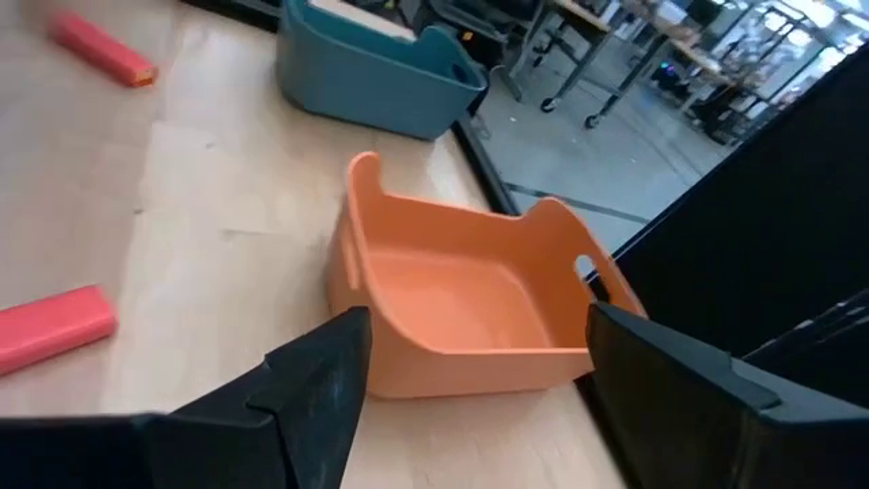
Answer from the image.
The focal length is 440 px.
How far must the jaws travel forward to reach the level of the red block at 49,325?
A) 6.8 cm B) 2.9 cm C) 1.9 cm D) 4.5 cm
A
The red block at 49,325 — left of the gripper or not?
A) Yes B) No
A
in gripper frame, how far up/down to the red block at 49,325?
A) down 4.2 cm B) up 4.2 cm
A
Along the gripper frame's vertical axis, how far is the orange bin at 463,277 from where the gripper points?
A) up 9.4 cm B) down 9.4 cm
B
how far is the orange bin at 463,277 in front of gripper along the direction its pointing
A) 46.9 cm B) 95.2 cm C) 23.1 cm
C
